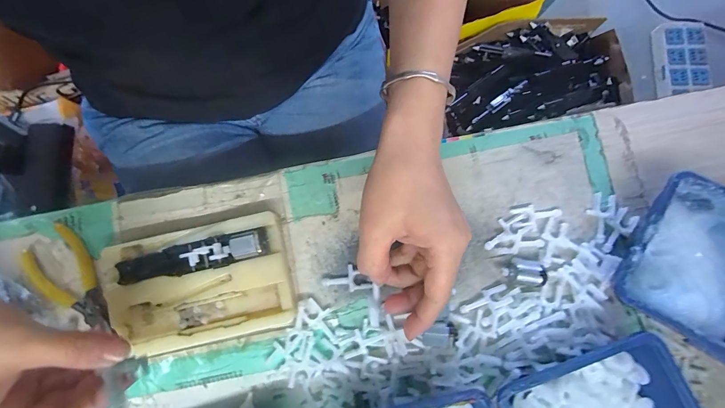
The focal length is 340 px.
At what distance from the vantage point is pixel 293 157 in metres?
0.472

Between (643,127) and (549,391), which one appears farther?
(643,127)

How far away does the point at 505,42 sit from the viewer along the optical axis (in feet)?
1.974

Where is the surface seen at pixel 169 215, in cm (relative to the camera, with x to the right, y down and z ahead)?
(-16.6, 1.0, 29.3)

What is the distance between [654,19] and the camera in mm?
715

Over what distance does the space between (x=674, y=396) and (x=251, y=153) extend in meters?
0.436

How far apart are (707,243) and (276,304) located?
0.339 m

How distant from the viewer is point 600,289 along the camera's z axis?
276mm

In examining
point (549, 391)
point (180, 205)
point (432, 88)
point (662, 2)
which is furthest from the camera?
point (662, 2)

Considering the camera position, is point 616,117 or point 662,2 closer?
point 616,117

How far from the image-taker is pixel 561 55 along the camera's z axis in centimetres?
59.8

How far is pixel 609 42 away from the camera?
602 mm

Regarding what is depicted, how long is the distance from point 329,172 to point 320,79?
138 millimetres

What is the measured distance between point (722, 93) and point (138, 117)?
554 mm

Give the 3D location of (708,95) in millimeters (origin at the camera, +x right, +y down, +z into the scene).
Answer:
(307, -96, 301)

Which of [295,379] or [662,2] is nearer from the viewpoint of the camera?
[295,379]

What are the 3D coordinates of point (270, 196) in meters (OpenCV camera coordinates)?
(-0.079, -0.006, 0.291)

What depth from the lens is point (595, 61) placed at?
0.571m

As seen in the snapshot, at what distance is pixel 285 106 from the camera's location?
385 millimetres

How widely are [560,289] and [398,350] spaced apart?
0.141 m

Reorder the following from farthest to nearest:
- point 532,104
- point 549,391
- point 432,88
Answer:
1. point 532,104
2. point 549,391
3. point 432,88

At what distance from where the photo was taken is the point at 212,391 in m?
0.276

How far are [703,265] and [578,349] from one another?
115mm
